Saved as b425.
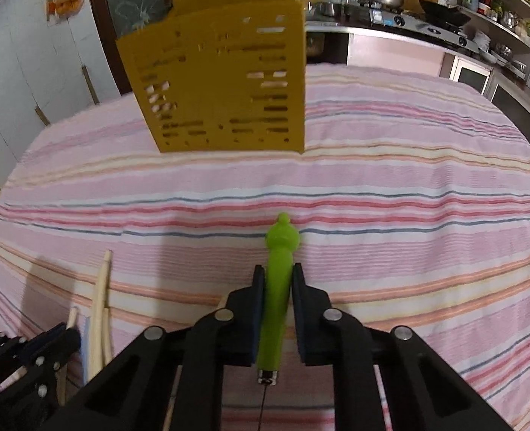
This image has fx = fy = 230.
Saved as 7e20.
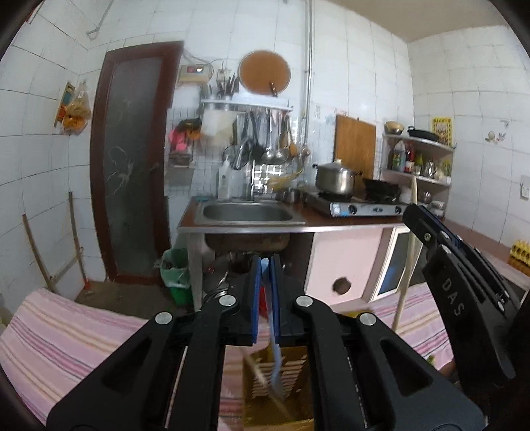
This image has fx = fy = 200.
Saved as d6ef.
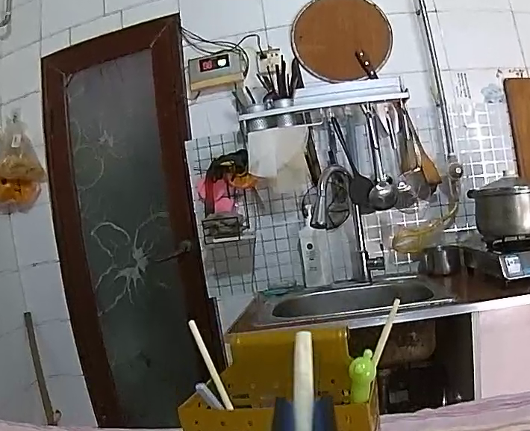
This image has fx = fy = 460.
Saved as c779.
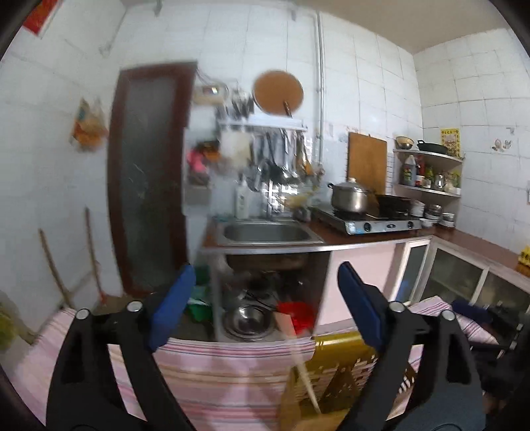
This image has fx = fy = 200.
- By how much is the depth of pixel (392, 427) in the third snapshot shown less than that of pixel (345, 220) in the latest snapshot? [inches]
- 23.2 inches
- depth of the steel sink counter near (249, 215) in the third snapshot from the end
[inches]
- 39.8 inches
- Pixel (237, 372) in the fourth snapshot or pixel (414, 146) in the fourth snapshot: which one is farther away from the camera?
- pixel (414, 146) in the fourth snapshot
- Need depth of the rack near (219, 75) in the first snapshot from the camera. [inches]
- 5.9 inches
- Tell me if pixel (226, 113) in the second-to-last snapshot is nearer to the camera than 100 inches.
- yes
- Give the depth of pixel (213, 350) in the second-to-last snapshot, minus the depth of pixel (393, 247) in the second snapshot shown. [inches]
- 22.5 inches
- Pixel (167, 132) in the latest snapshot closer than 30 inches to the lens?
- no
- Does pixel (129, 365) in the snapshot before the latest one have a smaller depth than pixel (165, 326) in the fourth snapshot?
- no
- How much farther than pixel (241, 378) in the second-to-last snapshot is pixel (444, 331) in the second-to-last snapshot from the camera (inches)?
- 28.7 inches
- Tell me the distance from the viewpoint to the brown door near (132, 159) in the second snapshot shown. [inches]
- 45.6 inches
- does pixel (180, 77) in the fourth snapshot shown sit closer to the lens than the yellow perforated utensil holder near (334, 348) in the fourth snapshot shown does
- no
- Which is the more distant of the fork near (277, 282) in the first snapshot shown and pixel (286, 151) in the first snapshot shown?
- pixel (286, 151) in the first snapshot shown
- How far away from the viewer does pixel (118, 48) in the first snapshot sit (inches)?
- 4.9 inches
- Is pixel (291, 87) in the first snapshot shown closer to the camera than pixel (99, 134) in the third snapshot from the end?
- yes
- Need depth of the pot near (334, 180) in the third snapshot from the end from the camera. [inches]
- 42.9 inches
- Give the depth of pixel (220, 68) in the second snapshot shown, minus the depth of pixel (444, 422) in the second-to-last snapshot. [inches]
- 25.8 inches
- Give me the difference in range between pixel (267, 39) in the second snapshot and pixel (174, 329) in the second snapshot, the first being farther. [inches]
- 41.4 inches
